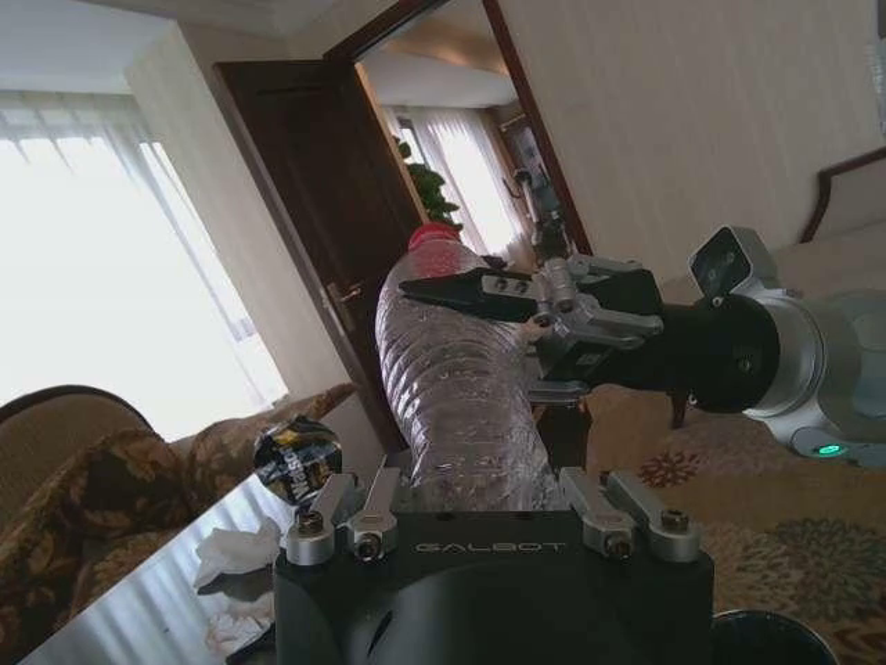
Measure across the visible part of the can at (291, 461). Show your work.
Real size ≈ 9.7 cm
Edge pixels: (266, 486), (327, 428)
Apparent size = √((327 - 266)² + (486 - 428)²) = 84 px
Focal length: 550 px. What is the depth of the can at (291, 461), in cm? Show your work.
Distance from the camera = focal length × real size / apparent size = 550 × 9.7 / 84 = 63.5 cm
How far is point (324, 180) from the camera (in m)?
2.474
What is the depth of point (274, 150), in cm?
228.5
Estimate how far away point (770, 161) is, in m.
2.115
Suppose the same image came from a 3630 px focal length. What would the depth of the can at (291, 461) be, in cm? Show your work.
Distance from the camera = focal length × real size / apparent size = 3630 × 9.7 / 84 = 419.2 cm
